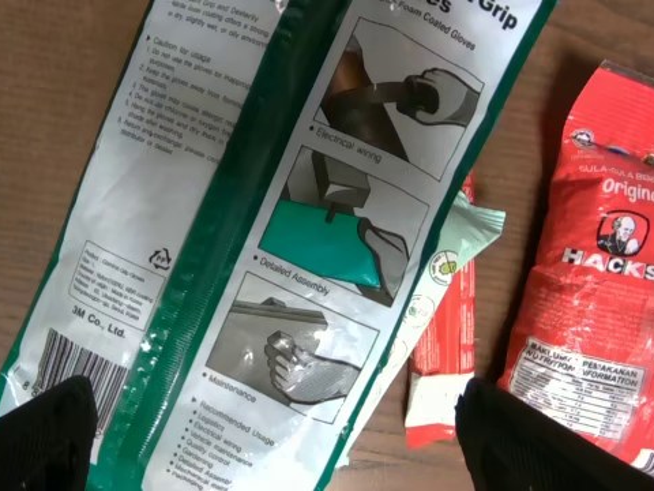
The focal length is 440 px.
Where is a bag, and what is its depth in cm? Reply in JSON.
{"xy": [229, 281], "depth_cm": 15.1}
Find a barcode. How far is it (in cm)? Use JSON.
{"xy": [68, 360], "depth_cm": 16.2}
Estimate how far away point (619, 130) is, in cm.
17.0
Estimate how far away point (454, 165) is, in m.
0.151
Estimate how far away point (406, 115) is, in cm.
14.7
